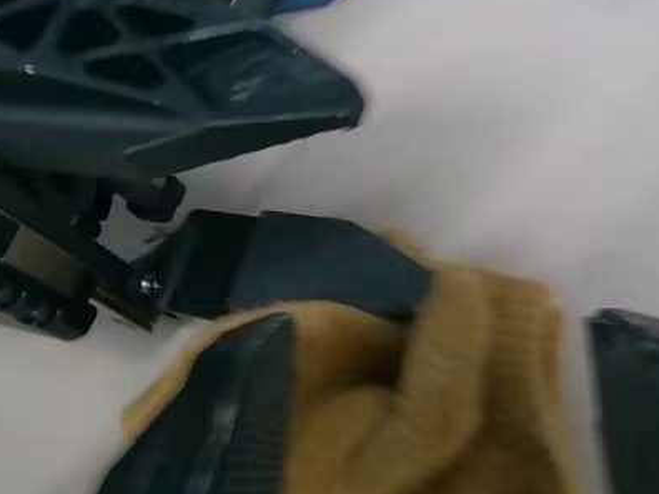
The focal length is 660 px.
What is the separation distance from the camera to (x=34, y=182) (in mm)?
136

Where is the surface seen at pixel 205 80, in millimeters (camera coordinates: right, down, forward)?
(-17, -23, 94)

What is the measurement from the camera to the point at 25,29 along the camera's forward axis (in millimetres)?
105

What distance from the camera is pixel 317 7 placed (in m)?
0.278

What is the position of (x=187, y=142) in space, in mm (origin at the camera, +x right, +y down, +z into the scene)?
(-19, -14, 92)

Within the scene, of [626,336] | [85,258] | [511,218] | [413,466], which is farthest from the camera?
[511,218]

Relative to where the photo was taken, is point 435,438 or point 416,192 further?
point 416,192

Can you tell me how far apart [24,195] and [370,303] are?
7.1cm

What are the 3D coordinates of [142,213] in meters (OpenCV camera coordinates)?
(-0.049, -0.009, 0.178)

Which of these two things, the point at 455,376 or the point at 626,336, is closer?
the point at 626,336

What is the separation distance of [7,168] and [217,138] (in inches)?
2.21

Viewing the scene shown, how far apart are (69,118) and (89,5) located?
0.020m

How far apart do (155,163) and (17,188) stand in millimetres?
47

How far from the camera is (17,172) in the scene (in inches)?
5.09

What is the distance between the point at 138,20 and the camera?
0.101m

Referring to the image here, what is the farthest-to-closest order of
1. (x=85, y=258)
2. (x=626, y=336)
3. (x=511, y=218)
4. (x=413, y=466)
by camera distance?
(x=511, y=218)
(x=85, y=258)
(x=413, y=466)
(x=626, y=336)

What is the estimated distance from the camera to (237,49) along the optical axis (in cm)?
9.7

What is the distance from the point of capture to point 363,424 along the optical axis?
0.110 metres

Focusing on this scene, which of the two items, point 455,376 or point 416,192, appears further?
point 416,192

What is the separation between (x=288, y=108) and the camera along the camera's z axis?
9.0 cm

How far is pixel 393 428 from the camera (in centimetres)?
10.8
